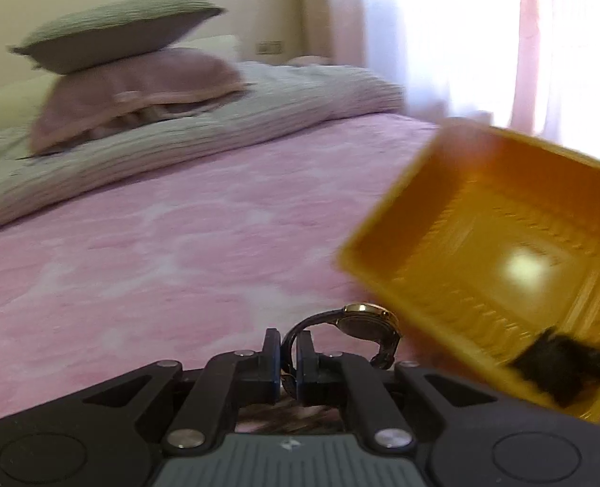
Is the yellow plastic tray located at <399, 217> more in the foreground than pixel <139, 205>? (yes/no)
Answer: yes
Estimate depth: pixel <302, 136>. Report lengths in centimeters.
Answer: approx. 77.9 cm
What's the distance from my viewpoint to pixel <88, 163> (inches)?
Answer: approx. 21.7 in
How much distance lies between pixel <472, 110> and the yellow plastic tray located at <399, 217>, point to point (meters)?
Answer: approx. 1.195 m
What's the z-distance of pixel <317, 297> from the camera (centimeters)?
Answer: approx. 33.7 cm
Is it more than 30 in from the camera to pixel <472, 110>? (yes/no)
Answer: yes
